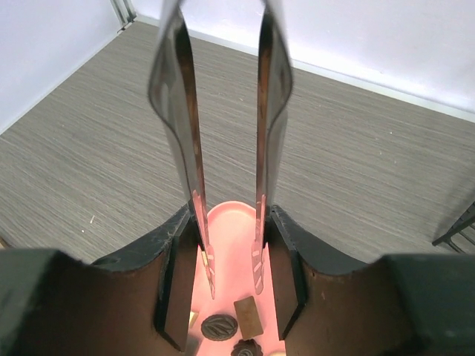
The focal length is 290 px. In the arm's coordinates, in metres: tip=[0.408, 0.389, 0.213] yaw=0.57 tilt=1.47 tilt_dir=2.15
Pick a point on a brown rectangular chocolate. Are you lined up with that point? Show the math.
Brown rectangular chocolate: at (245, 307)
Spot straight below the gripper: (252, 293)
Offset right in the image ~ -0.007 m
Offset up in the image ~ -0.015 m
Image right, in the arm's axes = (cos(yaw), sin(yaw)) = (cos(0.57), sin(0.57)) = (0.842, 0.540)
Image up, in the arm's axes = (-sin(yaw), cos(yaw)) = (-0.540, 0.842)
Move = offset right * image right + offset up * image up = -0.007 * (0.842, 0.540) + (-0.015) * (-0.540, 0.842) = (0.002, -0.016) m
New position = tip + move = (0.408, 0.389) + (0.002, -0.016) = (0.410, 0.373) m
Distance to move = sqrt(0.002**2 + (-0.016)**2) = 0.016 m
Lined up (within 0.02 m)? 0.016 < 0.02, so yes
